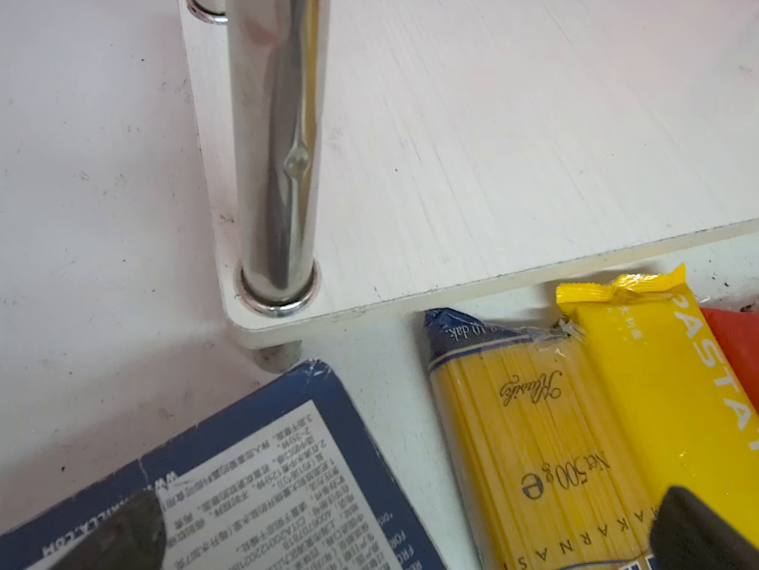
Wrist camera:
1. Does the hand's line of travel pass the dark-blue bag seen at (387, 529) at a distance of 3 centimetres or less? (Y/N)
N
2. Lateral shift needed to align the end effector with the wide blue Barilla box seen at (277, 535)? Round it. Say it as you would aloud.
left four centimetres
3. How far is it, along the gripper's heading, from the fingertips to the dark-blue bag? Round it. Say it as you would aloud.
three centimetres
